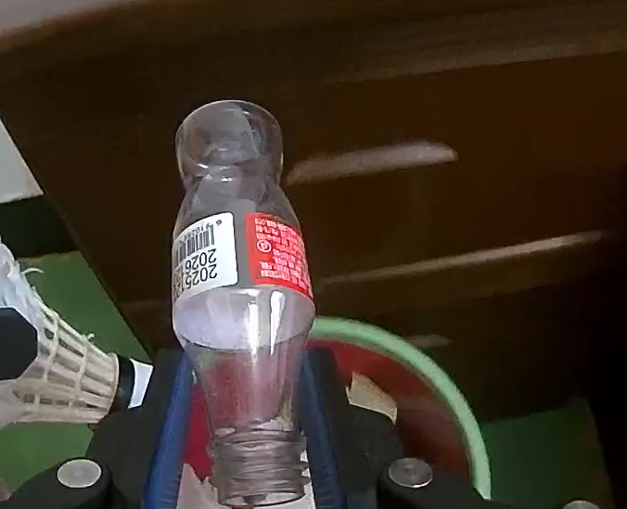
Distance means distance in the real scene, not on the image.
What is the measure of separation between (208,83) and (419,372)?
0.224m

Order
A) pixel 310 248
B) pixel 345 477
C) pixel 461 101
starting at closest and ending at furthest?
pixel 345 477
pixel 461 101
pixel 310 248

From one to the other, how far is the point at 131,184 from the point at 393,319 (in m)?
0.215

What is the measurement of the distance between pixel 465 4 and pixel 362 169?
0.109 m

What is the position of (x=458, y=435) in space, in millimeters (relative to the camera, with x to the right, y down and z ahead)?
(94, 115, 344)

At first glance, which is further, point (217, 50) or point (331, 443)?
point (217, 50)

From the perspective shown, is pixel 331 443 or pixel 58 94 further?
pixel 58 94

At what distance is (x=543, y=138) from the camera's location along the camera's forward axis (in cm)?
30.2

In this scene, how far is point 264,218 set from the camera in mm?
124

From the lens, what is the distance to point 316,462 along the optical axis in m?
0.093

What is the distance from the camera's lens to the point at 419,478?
8.1 cm

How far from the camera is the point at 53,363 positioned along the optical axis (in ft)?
0.450

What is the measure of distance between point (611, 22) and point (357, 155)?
15.5 centimetres

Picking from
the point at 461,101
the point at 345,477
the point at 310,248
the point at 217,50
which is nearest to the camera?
the point at 345,477

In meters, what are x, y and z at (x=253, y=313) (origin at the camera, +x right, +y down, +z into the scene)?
(-0.011, 0.011, 0.108)

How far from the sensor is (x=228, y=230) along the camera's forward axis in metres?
0.121

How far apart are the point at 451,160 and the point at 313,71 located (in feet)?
0.325

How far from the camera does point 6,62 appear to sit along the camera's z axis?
0.688 feet

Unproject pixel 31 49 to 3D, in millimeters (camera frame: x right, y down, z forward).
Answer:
(-115, -84, 204)

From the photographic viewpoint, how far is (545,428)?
57.7 centimetres

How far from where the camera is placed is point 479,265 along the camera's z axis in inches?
14.96

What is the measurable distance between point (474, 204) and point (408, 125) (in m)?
0.079

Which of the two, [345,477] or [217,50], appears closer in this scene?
[345,477]
